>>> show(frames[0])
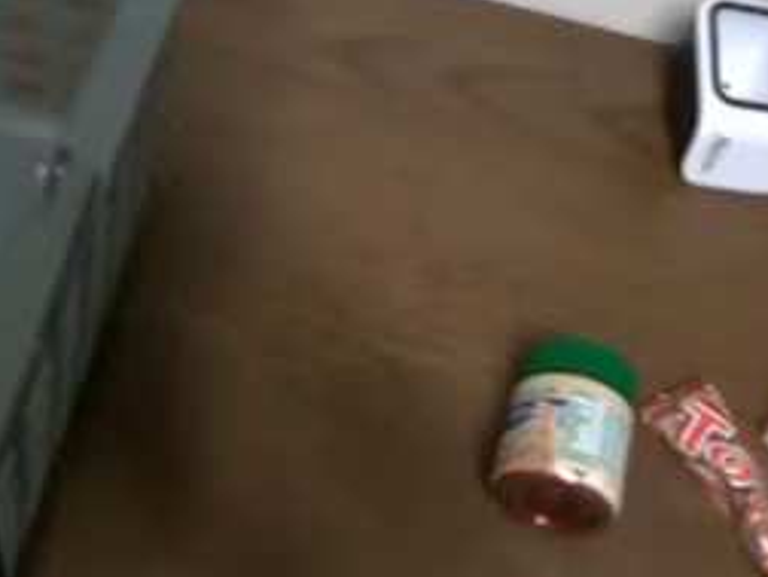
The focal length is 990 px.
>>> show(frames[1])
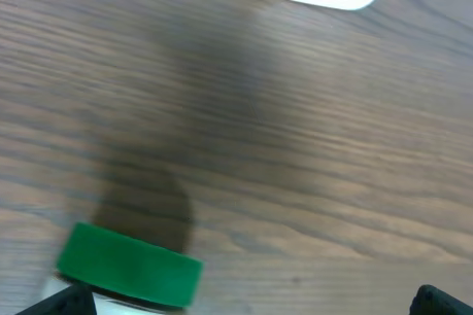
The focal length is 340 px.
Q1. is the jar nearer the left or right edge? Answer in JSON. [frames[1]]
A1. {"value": "left"}

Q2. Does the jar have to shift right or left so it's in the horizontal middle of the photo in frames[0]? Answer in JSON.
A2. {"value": "left"}

